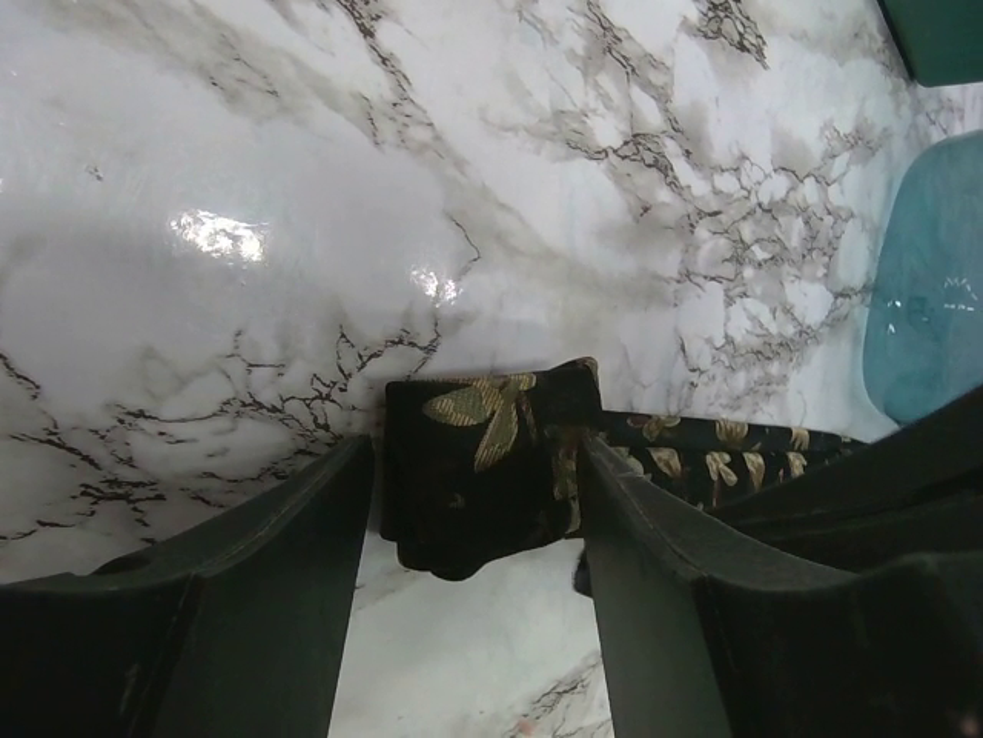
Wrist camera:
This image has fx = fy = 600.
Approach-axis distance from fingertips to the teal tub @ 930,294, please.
Roughly 20.7 centimeters ahead of the tips.
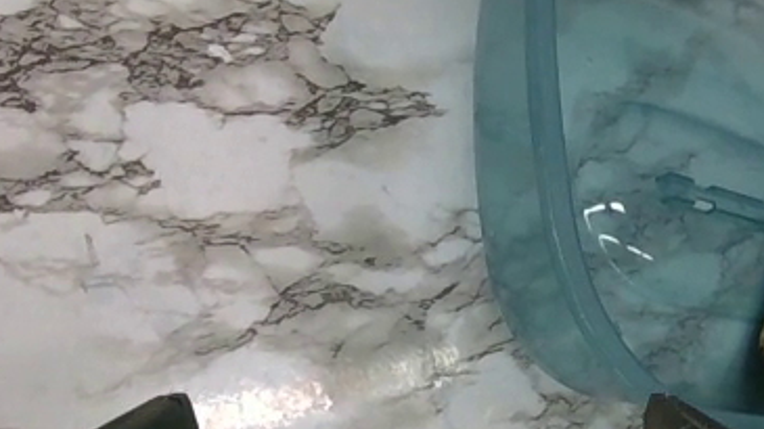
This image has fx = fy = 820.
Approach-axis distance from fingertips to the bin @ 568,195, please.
Roughly 10.3 centimeters ahead of the tips.
